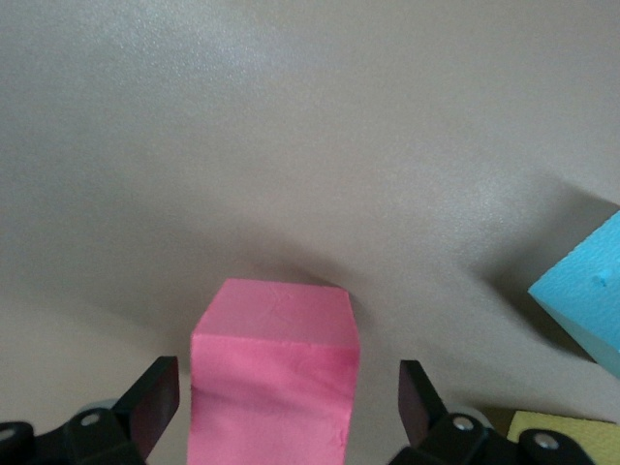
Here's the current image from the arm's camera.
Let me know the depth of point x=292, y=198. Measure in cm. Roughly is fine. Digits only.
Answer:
18
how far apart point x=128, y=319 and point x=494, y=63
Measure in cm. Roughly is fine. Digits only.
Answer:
21
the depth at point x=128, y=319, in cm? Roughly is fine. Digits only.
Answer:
19
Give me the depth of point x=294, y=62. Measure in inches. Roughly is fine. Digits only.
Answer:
6
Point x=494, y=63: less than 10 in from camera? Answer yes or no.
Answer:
yes
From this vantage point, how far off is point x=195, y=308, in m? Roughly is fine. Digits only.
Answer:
0.19
